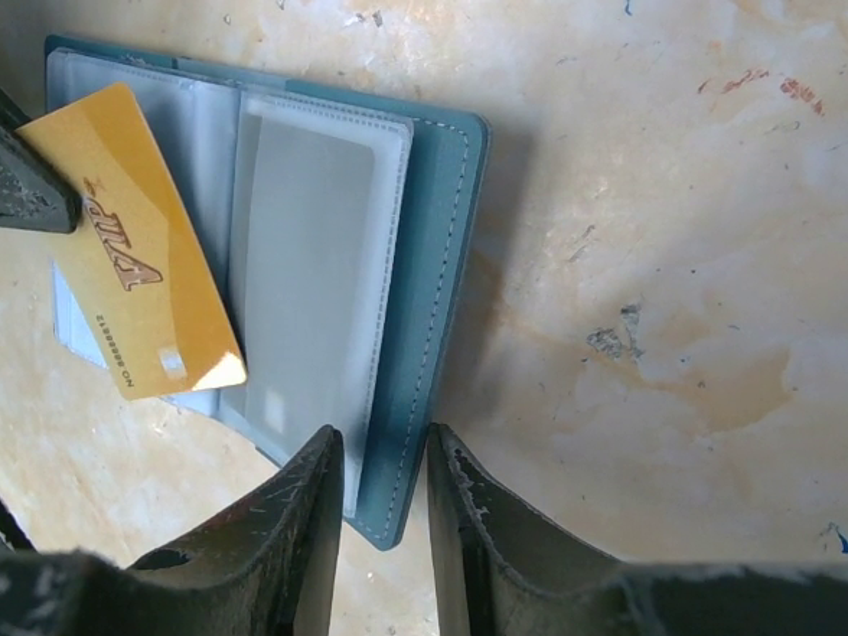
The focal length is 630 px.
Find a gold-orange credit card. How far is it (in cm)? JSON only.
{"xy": [131, 258], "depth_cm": 17.8}
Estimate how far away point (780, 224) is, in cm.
11.3
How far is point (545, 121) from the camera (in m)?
0.129
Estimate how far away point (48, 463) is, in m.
0.263
